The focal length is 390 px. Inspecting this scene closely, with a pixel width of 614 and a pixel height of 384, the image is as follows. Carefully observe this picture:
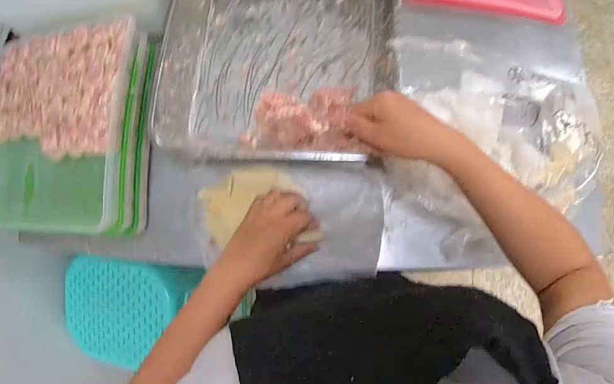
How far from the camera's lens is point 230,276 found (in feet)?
1.403

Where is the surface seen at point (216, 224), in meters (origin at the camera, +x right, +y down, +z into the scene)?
(-0.126, 0.045, 0.527)

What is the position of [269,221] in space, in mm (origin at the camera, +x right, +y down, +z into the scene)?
(-43, 34, 451)

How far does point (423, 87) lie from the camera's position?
494mm

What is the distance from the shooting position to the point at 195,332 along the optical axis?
405 mm

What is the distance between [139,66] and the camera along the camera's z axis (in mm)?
500

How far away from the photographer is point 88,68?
459mm

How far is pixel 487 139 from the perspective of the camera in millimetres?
477

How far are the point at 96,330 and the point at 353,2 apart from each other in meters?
0.865

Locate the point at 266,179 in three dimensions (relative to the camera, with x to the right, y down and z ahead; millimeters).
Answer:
(-56, -16, 530)

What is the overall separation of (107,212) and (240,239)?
0.556ft

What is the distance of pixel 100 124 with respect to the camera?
436mm

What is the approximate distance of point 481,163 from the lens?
0.349 m

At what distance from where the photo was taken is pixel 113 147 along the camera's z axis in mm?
447

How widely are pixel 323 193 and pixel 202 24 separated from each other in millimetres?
333
